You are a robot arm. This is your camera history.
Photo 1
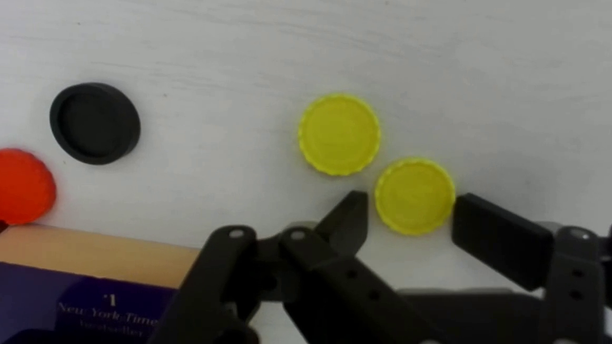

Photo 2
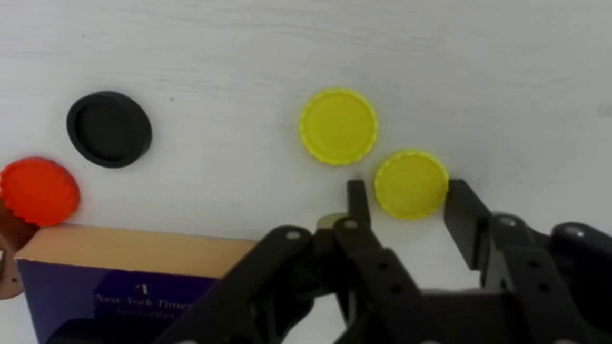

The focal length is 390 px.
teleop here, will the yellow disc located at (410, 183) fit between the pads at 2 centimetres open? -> No.
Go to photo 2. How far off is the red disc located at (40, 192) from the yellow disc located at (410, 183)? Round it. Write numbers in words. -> Sixteen centimetres.
